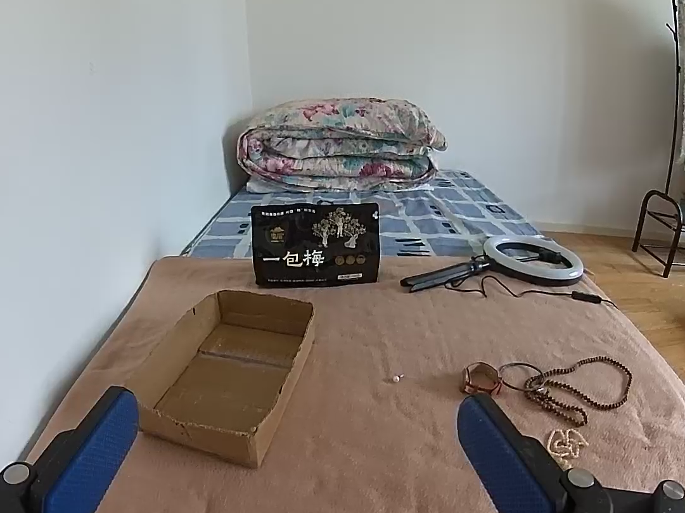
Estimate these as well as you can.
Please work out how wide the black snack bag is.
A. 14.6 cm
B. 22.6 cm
A
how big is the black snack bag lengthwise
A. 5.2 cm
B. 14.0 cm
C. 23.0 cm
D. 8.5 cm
C
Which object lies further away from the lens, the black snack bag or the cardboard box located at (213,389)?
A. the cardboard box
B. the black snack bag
B
